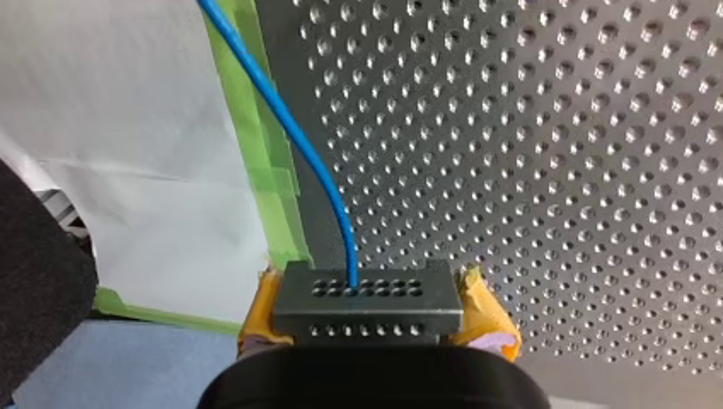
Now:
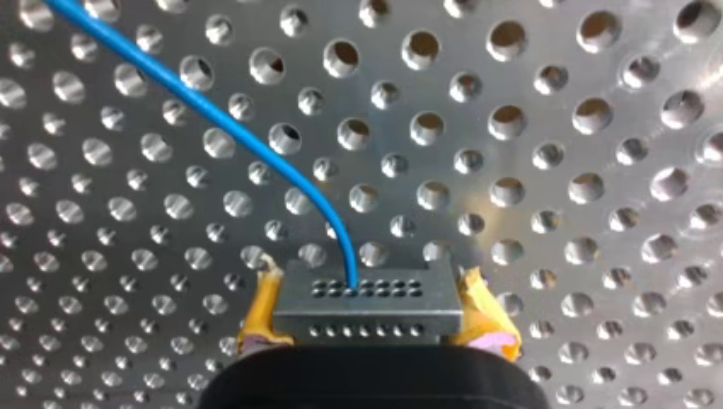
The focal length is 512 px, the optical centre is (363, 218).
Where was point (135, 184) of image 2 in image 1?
[471, 147]
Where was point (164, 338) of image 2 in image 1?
[455, 223]
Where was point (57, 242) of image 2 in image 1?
[415, 171]
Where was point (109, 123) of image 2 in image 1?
[470, 119]
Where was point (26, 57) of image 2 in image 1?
[438, 87]
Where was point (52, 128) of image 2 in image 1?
[437, 119]
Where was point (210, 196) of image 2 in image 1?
[510, 155]
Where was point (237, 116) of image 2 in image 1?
[538, 120]
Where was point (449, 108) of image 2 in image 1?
[648, 124]
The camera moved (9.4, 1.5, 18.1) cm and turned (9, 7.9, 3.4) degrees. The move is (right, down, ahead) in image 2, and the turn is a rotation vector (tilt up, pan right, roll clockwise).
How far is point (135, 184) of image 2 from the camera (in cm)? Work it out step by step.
In image 1: (471, 147)
Lens distortion: small
Corrected for the turn = (471, 147) rotated by (-9, -7.9, -3.4) degrees = (396, 224)
Disparity in x = 396 − 135 = 261 px
Pixels from centre = 396 − 363 = 33 px
Depth = (focal length × move right − pixels from centre × move ahead) ÷ disparity = (512 × 9.4 − 33 × 18.1) ÷ 261 = (4812.8 − 597.3) ÷ 261 = 4215.5 ÷ 261 = 16.2 cm
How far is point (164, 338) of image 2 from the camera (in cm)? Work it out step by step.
In image 1: (455, 223)
Lens distortion: small
Corrected for the turn = (455, 223) rotated by (-9, -7.9, -3.4) degrees = (387, 300)
Disparity in x = 387 − 164 = 223 px
Pixels from centre = 387 − 363 = 24 px
Depth = (focal length × move right − pixels from centre × move ahead) ÷ disparity = (512 × 9.4 − 24 × 18.1) ÷ 223 = (4812.8 − 434.4) ÷ 223 = 4378.4 ÷ 223 = 19.6 cm
